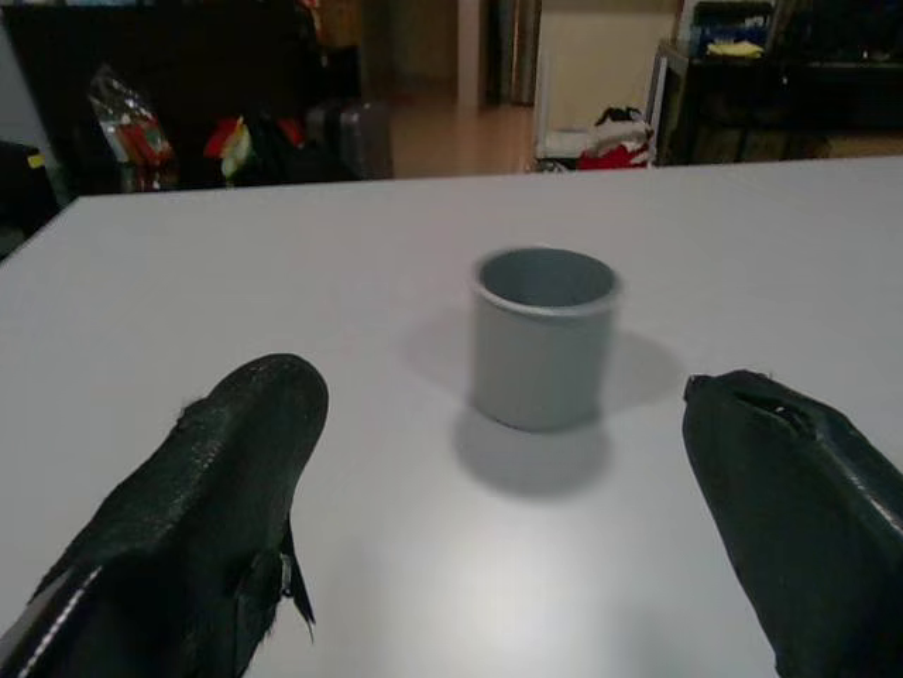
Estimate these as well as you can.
The cup is roughly 7.0 centimeters across.
The real-world length of the cup comes to approximately 10.2 centimeters.
The cup appears at a camera distance of 27.8 centimeters.
